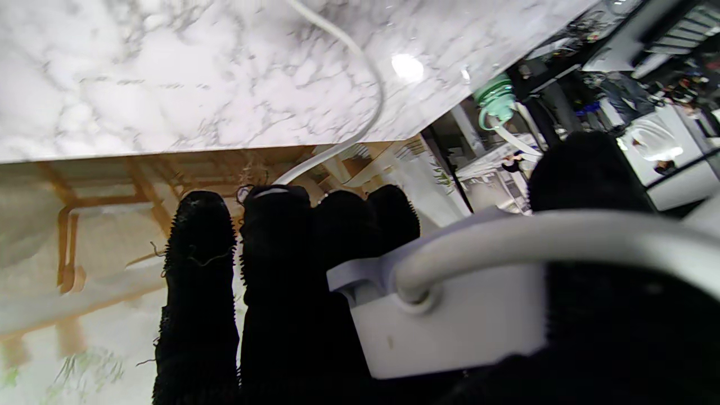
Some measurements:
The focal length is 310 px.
i need the depth for the point at (200, 128) Answer: 43.1 centimeters
Compute the depth of the point at (111, 101) in camera coordinates. Answer: 32.0 centimeters
Say the depth of the point at (266, 22). Answer: 31.4 centimeters
